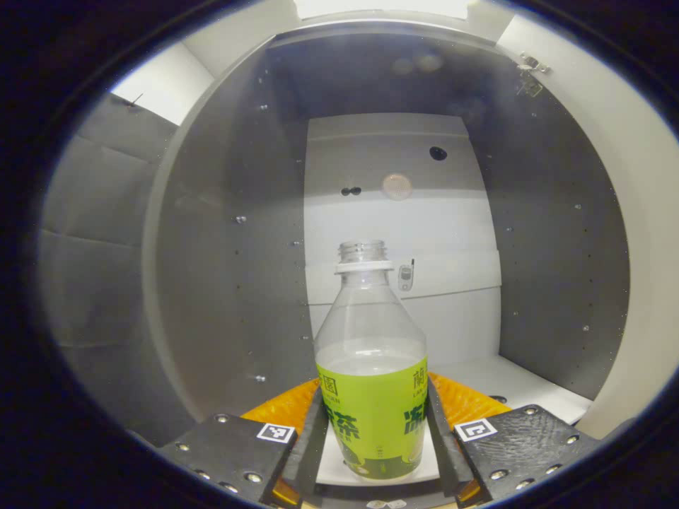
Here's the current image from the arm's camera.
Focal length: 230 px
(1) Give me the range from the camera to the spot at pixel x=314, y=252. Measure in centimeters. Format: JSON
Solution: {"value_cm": 40.9}
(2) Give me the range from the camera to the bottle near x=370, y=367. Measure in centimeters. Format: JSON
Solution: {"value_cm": 8.8}
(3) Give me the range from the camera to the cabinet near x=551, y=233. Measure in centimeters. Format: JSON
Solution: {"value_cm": 20.5}
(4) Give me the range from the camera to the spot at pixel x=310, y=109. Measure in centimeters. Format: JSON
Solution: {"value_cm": 40.5}
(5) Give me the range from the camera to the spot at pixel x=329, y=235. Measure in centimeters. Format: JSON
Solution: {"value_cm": 40.9}
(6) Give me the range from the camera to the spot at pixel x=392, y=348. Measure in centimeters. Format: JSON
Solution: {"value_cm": 9.4}
